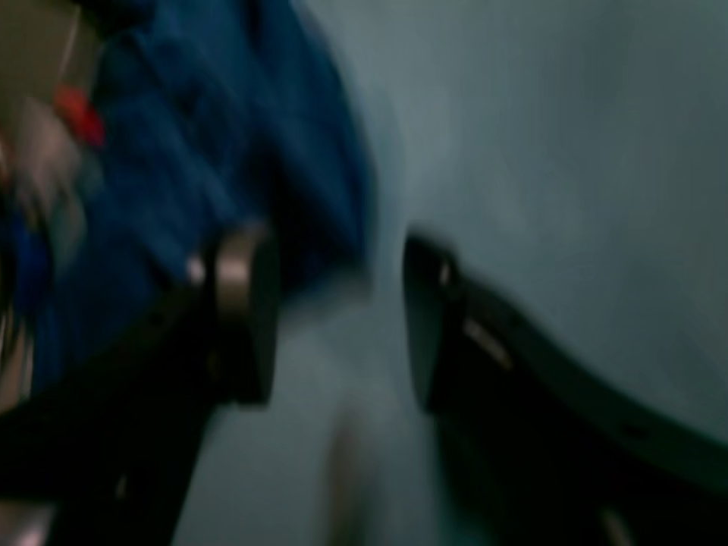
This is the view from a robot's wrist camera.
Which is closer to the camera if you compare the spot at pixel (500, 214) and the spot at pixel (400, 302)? the spot at pixel (500, 214)
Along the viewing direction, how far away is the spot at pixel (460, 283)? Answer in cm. 9.0 cm
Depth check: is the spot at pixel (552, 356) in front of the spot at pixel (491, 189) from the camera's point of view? yes
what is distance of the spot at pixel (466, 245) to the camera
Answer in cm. 14.6 cm
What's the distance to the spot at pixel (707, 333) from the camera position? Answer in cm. 10.4 cm
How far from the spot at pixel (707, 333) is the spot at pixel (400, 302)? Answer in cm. 8.9 cm
